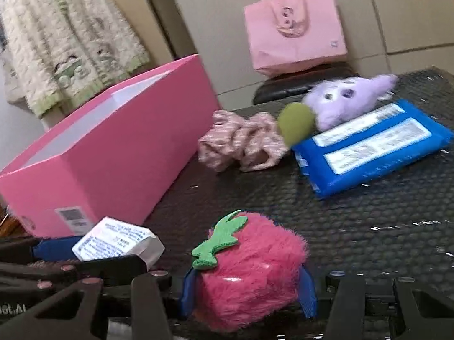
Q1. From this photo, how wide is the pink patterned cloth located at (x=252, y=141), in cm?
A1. 5 centimetres.

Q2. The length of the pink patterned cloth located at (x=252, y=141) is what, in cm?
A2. 8 centimetres.

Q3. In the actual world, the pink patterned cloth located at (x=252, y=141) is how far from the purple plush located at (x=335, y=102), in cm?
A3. 10 centimetres.

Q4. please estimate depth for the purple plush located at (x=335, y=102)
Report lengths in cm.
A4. 30 centimetres.

